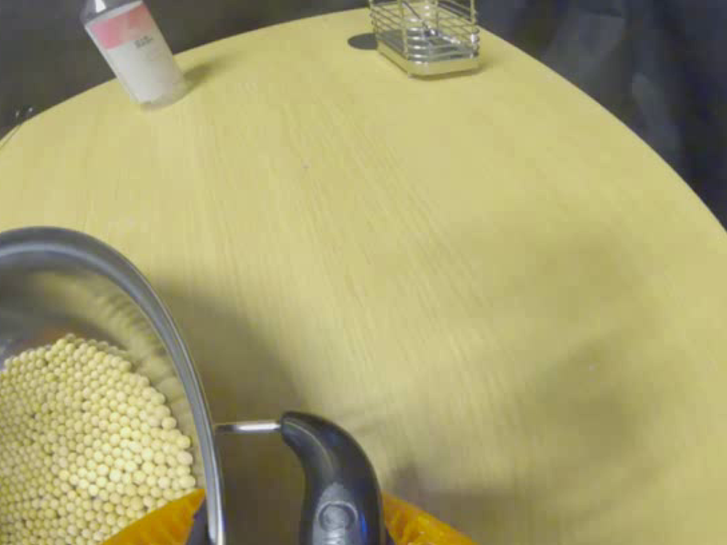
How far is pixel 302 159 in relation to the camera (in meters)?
0.287

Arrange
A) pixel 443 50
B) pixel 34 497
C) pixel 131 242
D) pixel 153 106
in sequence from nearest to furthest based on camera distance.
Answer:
pixel 34 497 → pixel 131 242 → pixel 443 50 → pixel 153 106

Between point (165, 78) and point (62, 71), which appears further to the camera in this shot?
point (62, 71)

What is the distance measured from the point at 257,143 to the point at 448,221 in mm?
162

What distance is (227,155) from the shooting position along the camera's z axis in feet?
0.991

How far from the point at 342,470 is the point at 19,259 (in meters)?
0.175

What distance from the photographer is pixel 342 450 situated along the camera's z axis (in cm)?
10.7

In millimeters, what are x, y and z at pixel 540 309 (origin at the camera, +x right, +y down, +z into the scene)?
(88, 18, 200)

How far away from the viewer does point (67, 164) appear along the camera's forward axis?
0.337 metres

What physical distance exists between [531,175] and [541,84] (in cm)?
15.3

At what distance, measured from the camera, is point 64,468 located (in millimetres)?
149

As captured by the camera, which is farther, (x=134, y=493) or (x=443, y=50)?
(x=443, y=50)

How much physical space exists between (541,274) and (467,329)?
2.20 inches

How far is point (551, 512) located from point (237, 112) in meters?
0.383

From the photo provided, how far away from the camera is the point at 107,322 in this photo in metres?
0.174

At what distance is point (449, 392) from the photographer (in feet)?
0.586

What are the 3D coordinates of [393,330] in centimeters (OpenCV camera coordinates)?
(1.5, 3.1, 20.0)

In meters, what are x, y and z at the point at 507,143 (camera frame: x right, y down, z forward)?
(0.104, -0.103, 0.280)

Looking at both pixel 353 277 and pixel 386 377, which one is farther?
pixel 353 277

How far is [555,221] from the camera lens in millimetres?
233

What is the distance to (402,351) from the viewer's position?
7.60 inches

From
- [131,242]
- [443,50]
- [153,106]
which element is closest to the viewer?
[131,242]

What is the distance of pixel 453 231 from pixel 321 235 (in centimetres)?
7.4
